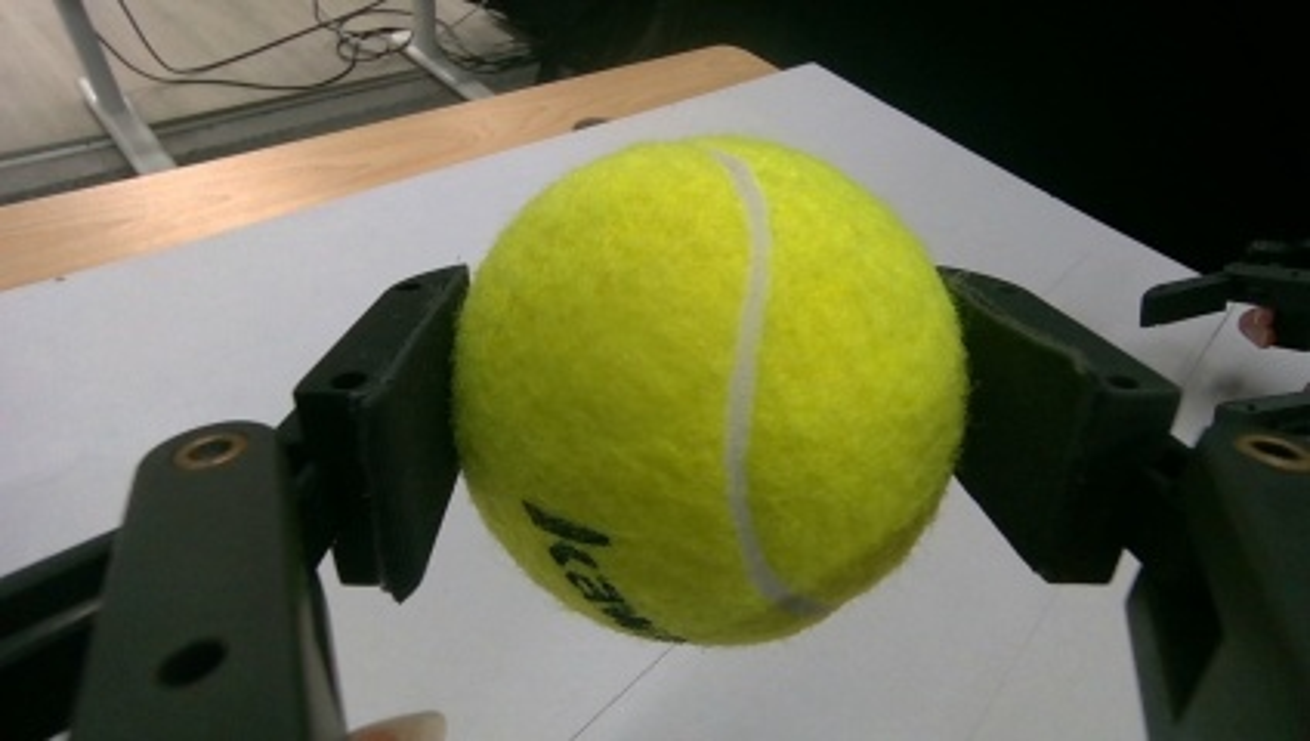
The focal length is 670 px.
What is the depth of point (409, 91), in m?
1.862
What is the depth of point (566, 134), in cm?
47.2
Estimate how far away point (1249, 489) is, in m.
0.061
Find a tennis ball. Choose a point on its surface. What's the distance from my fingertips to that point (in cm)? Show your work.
Where the fingertips would meet: at (684, 341), depth: about 10.8 cm
Tennis ball: at (712, 353), depth: about 5.8 cm
Forward = object depth - fingertip depth = 5.8 - 10.8 = -5.0 cm
Right of the fingertips: about 0.0 cm
Down from the fingertips: about 0.3 cm
Straight-line distance = sqrt(forward^2 + right^2 + down^2) = sqrt((-5.0)^2 + 0.0^2 + 0.3^2) = 5.0 cm
